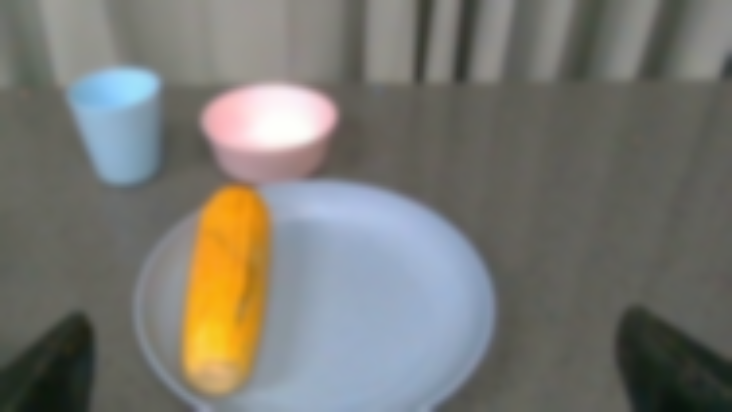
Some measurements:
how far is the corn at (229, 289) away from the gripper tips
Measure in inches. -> 11.0 inches.
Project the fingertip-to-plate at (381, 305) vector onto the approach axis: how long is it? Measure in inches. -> 9.7 inches.
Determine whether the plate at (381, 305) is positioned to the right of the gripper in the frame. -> Yes.
